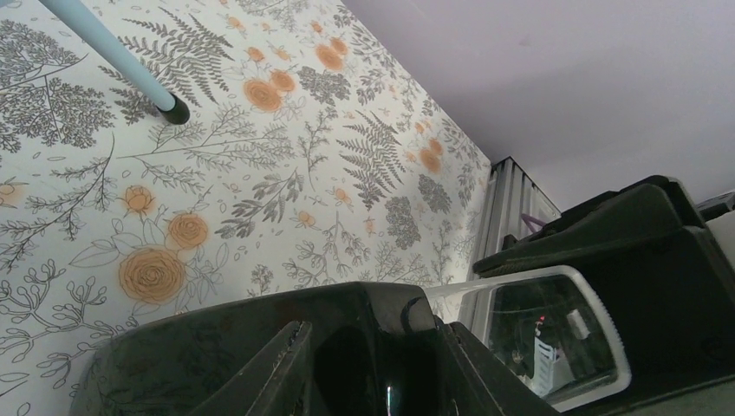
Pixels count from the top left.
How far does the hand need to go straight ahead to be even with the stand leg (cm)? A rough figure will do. about 14 centimetres
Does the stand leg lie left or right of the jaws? left
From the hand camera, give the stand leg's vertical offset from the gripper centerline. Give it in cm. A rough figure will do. up: 7 centimetres
